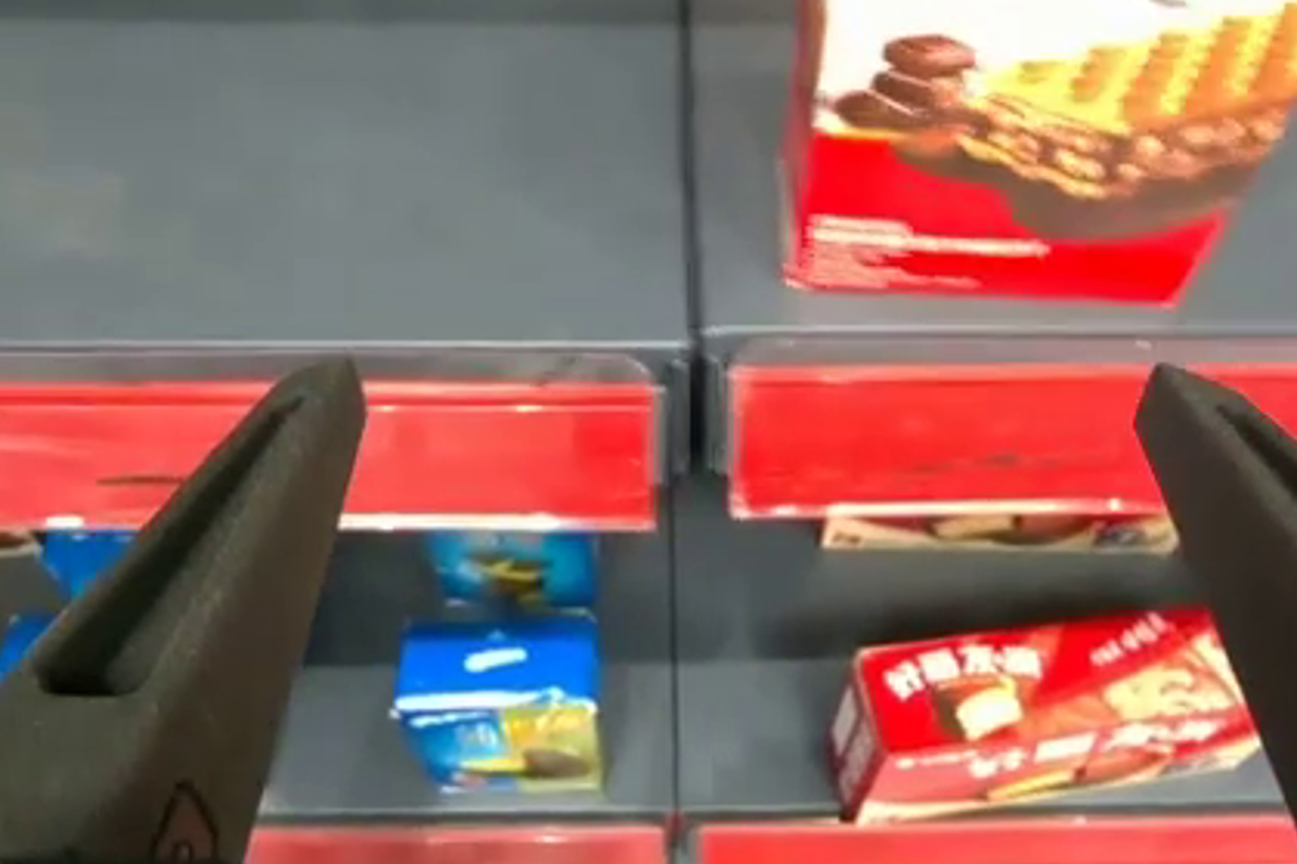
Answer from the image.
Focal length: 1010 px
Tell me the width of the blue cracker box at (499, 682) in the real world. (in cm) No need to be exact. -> 10cm.
